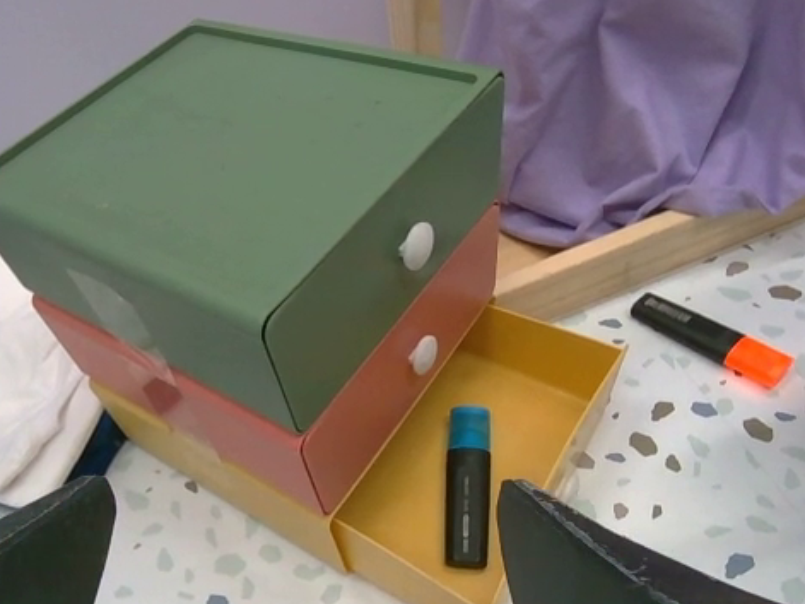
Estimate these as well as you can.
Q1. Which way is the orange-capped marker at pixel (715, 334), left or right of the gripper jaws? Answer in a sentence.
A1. To line up with the orange-capped marker at pixel (715, 334), the gripper must shift right.

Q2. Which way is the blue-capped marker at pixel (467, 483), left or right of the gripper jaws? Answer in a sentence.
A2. To line up with the blue-capped marker at pixel (467, 483), the gripper must shift right.

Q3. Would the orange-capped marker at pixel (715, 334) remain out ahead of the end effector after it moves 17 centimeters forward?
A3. yes

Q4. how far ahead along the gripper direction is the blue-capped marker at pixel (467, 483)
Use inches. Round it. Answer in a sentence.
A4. The gripper's remaining advance to be level with the blue-capped marker at pixel (467, 483) is 6 inches.

